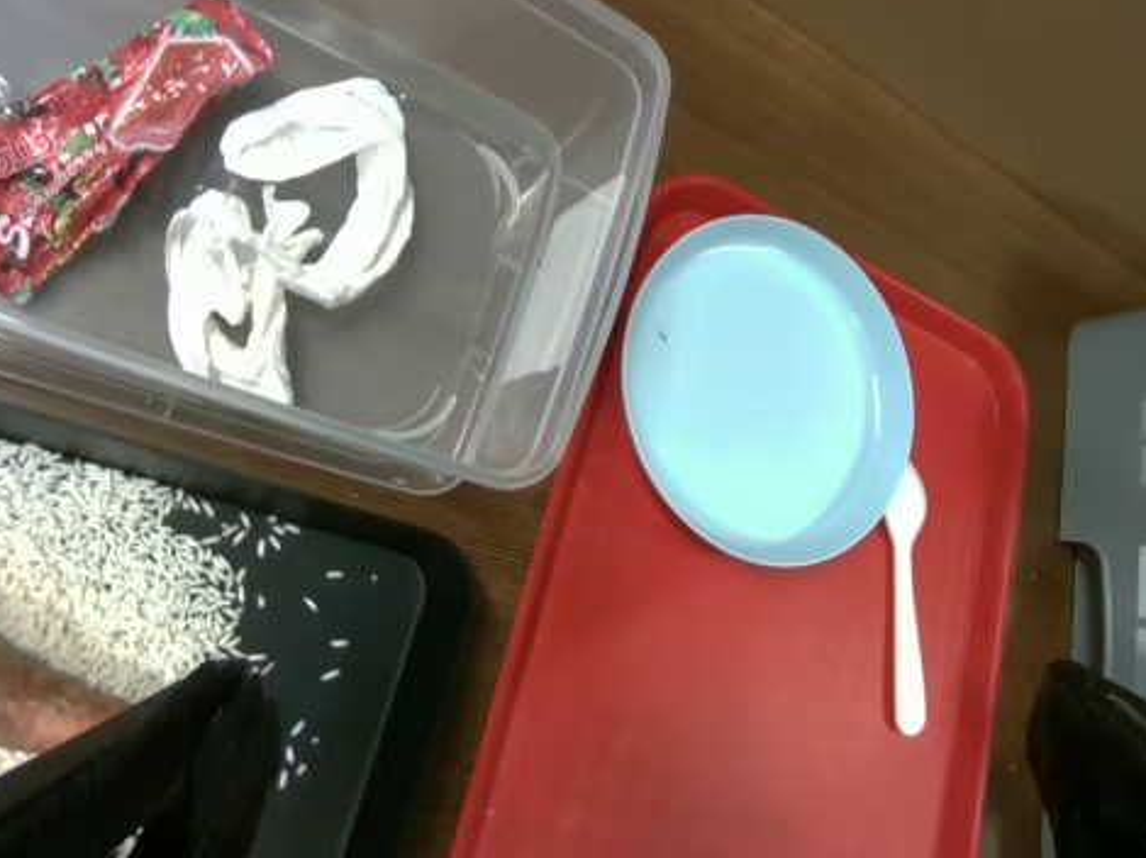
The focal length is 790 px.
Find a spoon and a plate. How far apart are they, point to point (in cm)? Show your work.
Spoon: at (908, 505), depth ~ 45.9 cm
Plate: at (766, 369), depth ~ 42.9 cm
Difference in the image plane ~ 11.6 cm
Depth difference = 45.9 - 42.9 = 3.0 cm
Distance = sqrt(difference in the image plane**2 + depth difference**2) = sqrt(11.6**2 + 3.0**2) = 12.0 cm
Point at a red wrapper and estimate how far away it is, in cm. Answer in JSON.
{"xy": [20, 186], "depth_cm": 27.4}
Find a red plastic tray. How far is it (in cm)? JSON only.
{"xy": [691, 737], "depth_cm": 38.1}
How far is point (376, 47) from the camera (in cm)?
34.4
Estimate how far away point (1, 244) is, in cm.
27.0
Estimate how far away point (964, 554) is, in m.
0.484
